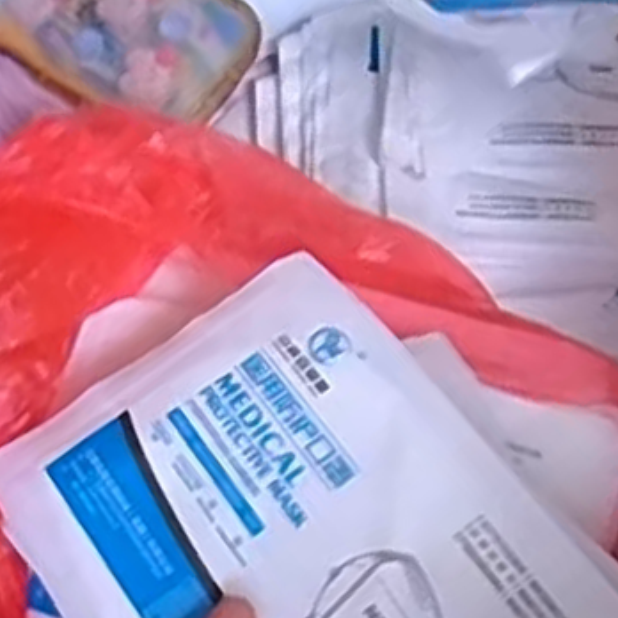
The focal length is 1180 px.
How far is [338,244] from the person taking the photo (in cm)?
43.9

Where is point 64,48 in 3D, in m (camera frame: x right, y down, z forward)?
(-0.111, -0.119, 0.529)

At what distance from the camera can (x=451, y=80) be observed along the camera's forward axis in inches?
19.61

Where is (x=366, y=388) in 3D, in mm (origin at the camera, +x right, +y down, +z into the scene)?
(18, 24, 365)

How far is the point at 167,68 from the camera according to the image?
524 millimetres

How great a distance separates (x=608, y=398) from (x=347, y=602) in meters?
0.133

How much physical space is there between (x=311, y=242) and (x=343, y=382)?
0.084 meters

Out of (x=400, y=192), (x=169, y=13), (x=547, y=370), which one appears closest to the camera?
(x=547, y=370)

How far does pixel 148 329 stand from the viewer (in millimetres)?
409

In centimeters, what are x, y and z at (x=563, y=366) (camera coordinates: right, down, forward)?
(8.9, 2.0, 42.2)

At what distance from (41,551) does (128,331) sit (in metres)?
0.087

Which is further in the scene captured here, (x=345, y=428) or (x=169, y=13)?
(x=169, y=13)

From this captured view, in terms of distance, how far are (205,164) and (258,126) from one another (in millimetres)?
117

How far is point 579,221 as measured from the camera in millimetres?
482

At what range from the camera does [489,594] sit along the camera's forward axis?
338mm

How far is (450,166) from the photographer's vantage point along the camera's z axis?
18.86 inches

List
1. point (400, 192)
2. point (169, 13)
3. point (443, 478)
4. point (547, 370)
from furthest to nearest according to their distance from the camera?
1. point (169, 13)
2. point (400, 192)
3. point (547, 370)
4. point (443, 478)

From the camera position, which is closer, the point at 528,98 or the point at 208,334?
the point at 208,334

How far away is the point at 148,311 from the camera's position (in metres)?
0.411

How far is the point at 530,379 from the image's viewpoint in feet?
1.371

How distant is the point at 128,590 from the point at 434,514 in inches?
3.66

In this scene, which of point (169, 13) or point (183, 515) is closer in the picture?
point (183, 515)
